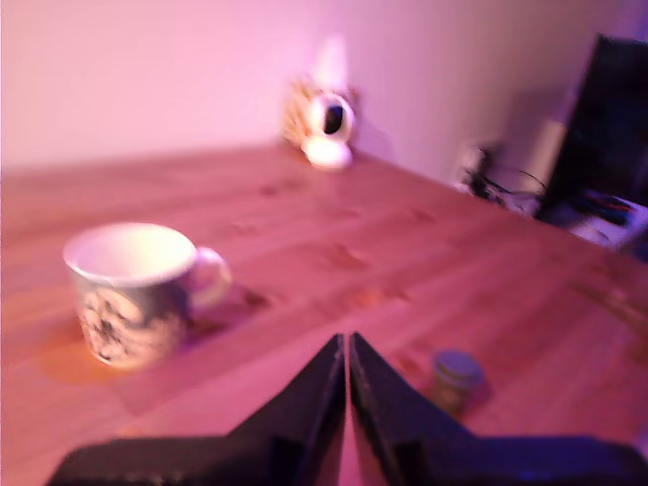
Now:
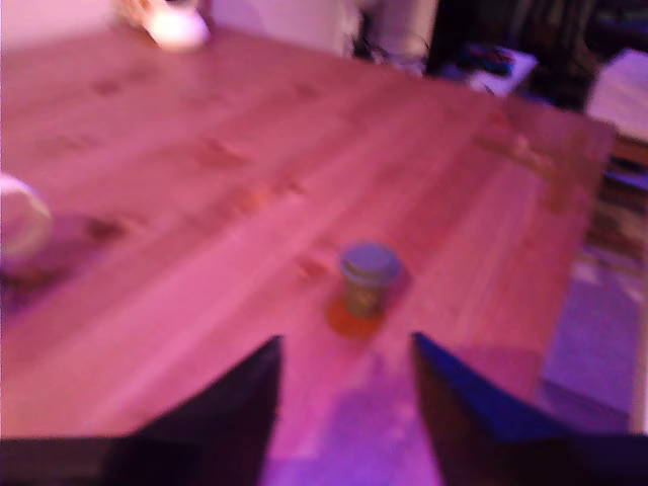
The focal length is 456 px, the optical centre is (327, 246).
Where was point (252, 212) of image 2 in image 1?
[365, 308]
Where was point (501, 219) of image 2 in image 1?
[585, 359]
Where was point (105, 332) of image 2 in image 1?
[248, 375]
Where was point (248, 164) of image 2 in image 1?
[367, 269]
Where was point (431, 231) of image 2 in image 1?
[517, 356]
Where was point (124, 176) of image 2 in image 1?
[273, 262]
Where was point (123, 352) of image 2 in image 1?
[258, 393]
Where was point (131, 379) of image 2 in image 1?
hidden
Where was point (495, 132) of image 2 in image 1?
[593, 280]
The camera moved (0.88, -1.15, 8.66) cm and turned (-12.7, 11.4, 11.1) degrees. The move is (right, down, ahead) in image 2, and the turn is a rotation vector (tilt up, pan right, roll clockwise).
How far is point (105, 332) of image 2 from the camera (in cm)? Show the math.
In image 1: (248, 375)
Lens distortion: small
With the camera's turn undone = (248, 375) rotated by (12.7, -11.4, -11.1) degrees = (173, 296)
Shift in x = 173 − 105 = 68 px
Pixels from centre = 173 − 327 = -154 px
Depth = (focal length × move right − pixels from centre × move ahead) ÷ shift = (456 × 0.88 − (-154) × 8.66) ÷ 68 = (401.28 − (-1333.64)) ÷ 68 = 1734.92 ÷ 68 = 25.5 cm
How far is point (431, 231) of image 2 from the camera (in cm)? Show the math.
In image 1: (517, 356)
Lens distortion: small
With the camera's turn undone = (517, 356) rotated by (12.7, -11.4, -11.1) degrees = (422, 223)
Shift in x = 422 − 431 = -9 px, too small to triangulate
Depth by eye ≈ 36.1 cm
